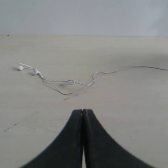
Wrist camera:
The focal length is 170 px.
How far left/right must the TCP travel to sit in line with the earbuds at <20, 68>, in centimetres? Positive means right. -16.3
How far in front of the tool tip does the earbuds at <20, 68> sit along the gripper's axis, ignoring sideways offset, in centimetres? 34.1
